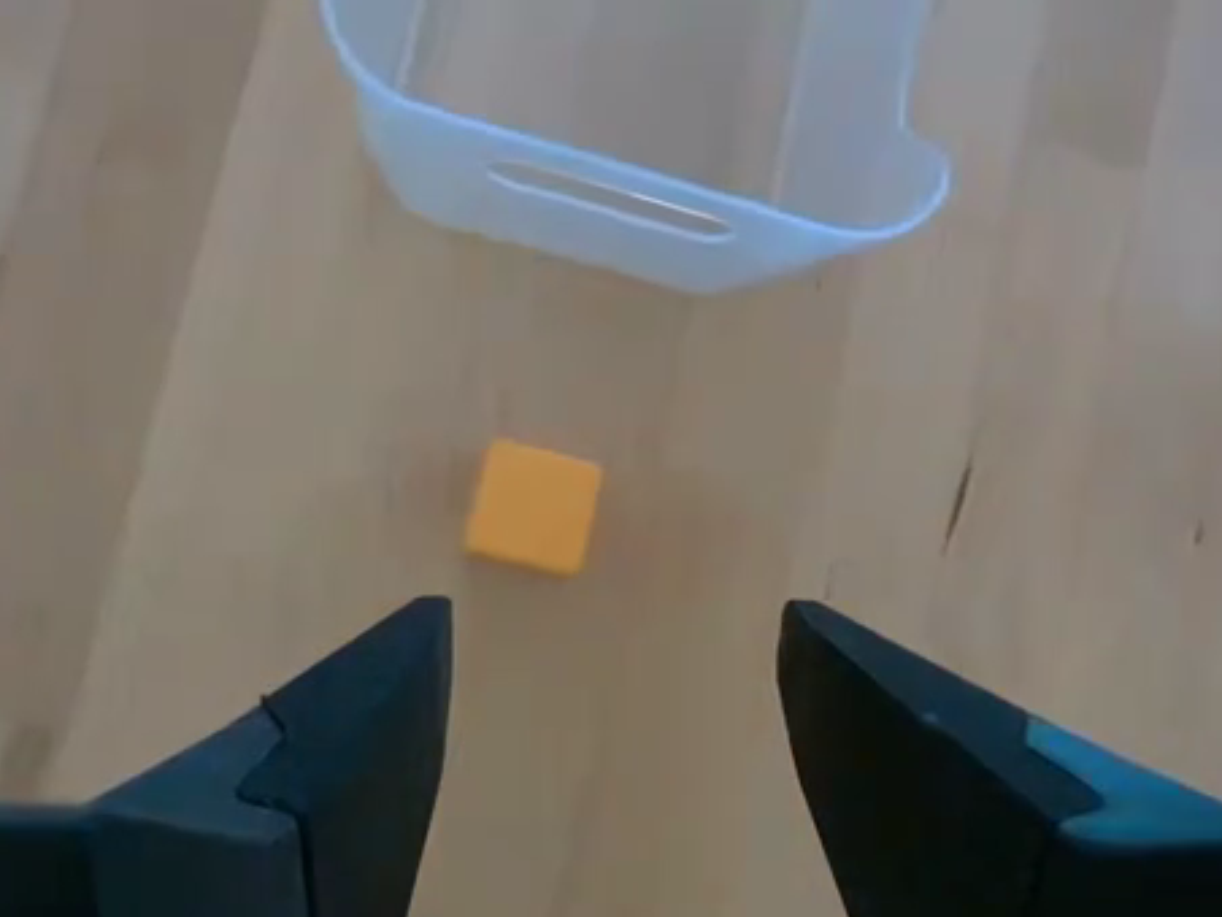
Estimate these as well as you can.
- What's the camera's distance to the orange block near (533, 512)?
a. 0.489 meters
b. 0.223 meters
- b. 0.223 meters
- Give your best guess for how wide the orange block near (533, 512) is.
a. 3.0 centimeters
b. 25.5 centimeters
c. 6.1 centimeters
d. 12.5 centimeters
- a. 3.0 centimeters
